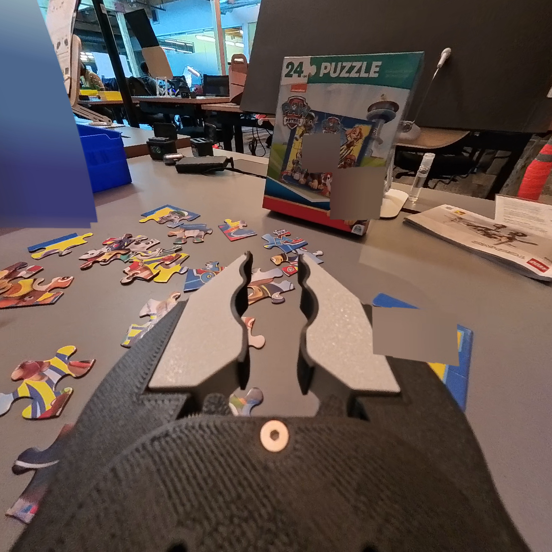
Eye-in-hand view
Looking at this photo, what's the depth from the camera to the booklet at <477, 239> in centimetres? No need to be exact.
35
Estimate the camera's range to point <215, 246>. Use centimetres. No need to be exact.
34
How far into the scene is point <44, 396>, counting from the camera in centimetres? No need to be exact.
17
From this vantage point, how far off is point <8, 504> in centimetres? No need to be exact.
13
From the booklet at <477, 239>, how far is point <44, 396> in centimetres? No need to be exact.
53
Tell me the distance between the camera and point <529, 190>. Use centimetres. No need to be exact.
180
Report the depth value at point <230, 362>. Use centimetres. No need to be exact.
7
